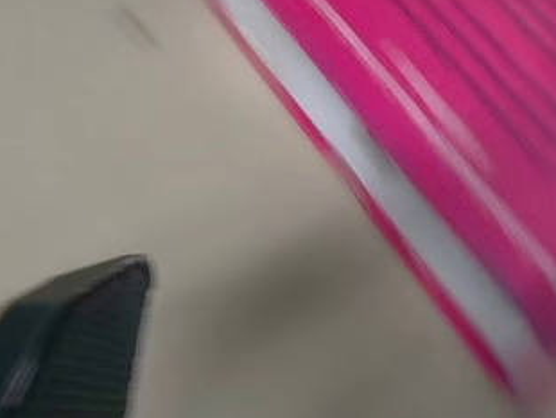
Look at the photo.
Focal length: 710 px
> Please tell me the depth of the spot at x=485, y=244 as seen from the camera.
15 cm
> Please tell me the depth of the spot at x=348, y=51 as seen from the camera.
18 cm
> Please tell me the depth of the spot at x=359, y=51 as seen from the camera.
18 cm
